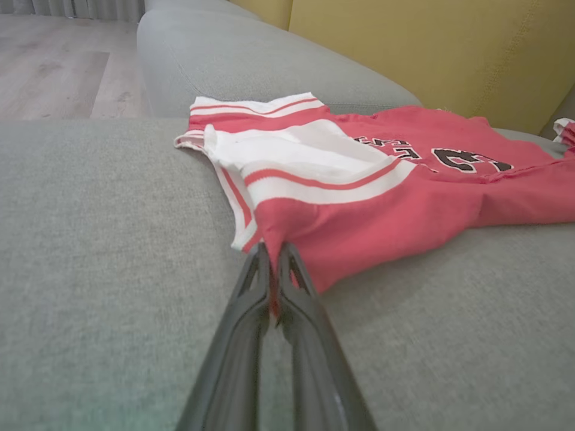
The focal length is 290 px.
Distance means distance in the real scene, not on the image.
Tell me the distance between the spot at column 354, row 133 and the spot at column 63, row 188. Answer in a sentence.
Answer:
I'd say 0.239 metres.
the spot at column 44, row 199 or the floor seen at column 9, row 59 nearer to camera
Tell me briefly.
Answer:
Closer: the spot at column 44, row 199
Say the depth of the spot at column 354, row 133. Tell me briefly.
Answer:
Depth: 0.287 metres.
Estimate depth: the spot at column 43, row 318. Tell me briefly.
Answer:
Around 0.100 metres.
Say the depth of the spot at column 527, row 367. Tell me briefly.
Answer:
0.126 metres from the camera.
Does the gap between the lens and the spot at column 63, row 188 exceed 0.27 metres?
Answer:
Nope
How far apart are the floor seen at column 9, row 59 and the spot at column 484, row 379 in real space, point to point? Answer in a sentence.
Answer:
The distance is about 2.173 metres.
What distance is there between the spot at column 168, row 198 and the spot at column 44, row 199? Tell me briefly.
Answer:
0.065 metres
